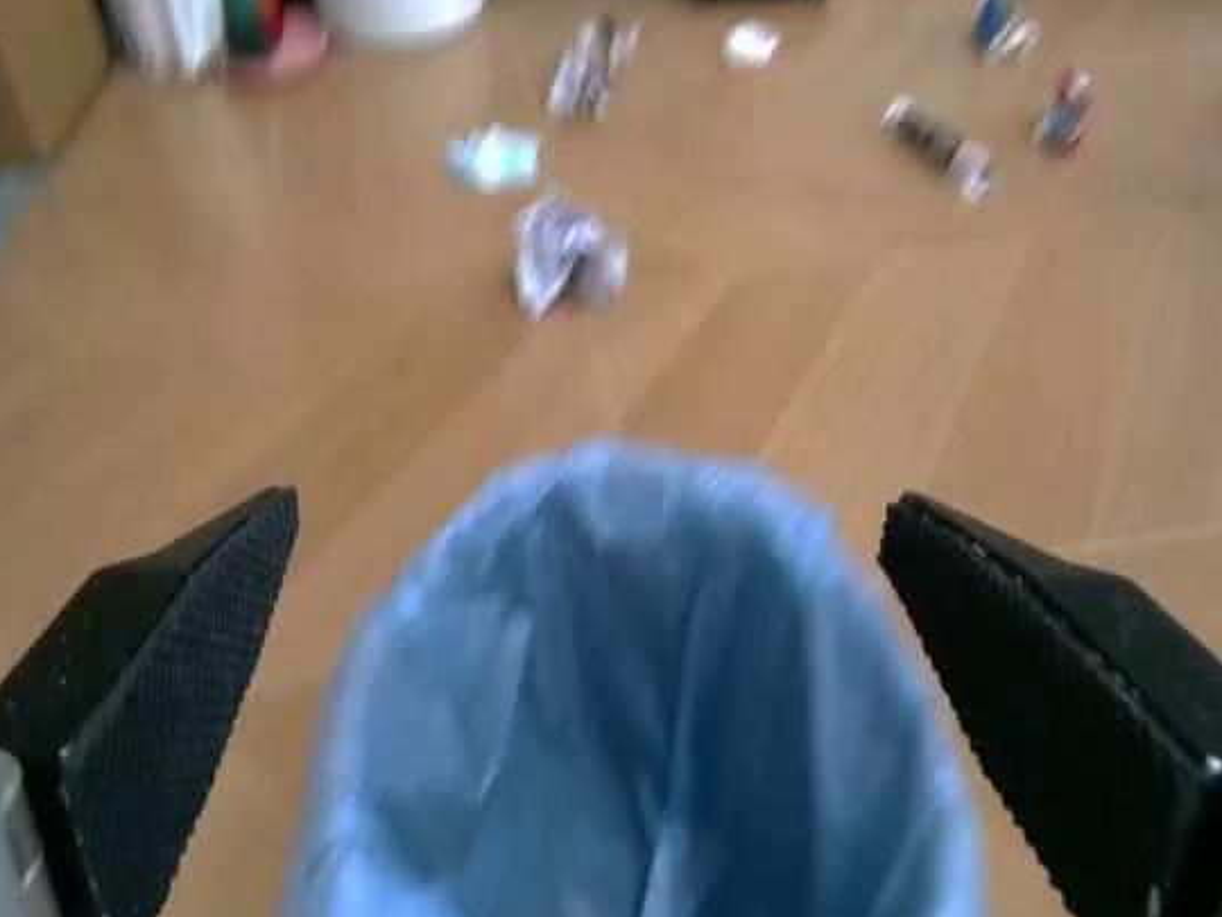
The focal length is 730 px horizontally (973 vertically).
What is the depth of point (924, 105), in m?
1.19
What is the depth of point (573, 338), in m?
0.86
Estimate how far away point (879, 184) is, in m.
1.05
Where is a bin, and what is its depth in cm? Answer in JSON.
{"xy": [639, 752], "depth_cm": 45.9}
